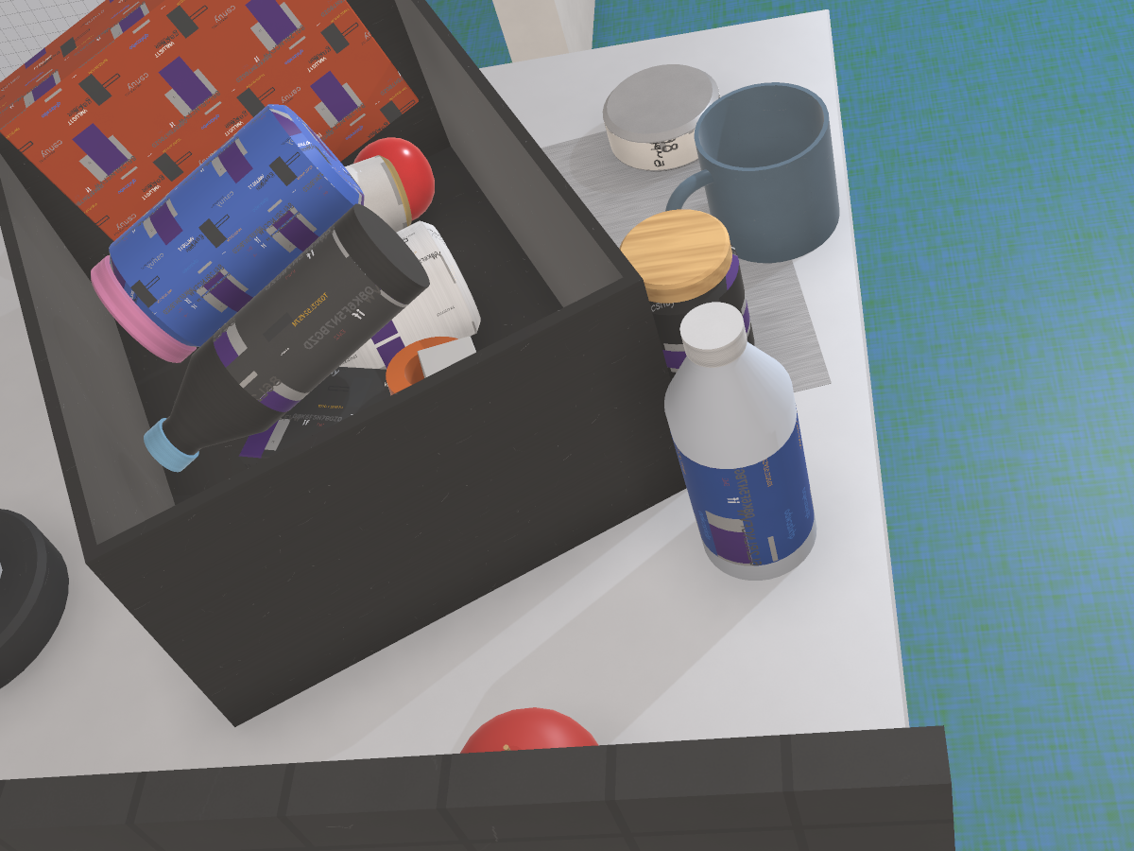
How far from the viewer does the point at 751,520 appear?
2.330 ft

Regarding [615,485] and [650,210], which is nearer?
[615,485]

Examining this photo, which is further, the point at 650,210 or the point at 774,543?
the point at 650,210

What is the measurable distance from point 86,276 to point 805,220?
0.517m

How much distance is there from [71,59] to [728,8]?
168.9 centimetres

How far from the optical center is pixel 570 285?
2.779 ft

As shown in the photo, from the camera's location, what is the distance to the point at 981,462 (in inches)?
64.73

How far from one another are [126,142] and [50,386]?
19.3 cm

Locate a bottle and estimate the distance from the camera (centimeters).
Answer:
(740, 448), 66.5 centimeters

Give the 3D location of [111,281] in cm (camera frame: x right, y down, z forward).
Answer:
(-26.0, -8.2, 78.4)

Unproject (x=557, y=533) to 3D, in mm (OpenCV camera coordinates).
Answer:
(-6, 62, 782)

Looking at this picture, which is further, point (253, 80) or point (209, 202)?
point (253, 80)

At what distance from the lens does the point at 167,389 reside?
3.156ft

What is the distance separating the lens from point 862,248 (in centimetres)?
191.2

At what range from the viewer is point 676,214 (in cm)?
81.3

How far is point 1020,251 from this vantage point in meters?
1.840

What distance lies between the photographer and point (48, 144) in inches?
32.76

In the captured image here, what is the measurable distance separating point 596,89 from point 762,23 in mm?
139
